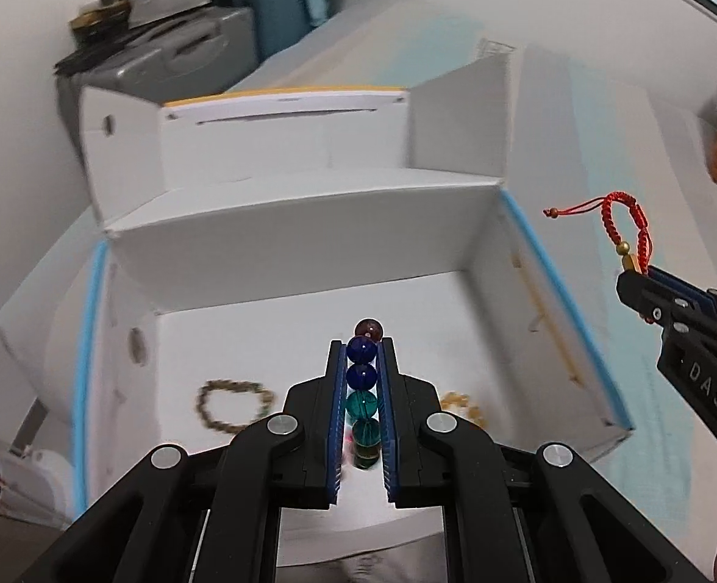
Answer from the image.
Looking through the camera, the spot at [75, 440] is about 160 mm away.
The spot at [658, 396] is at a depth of 312 mm.
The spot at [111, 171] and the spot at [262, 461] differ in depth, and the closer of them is the spot at [262, 461].
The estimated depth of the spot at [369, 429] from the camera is 114 mm.
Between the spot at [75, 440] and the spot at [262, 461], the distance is 182 mm.
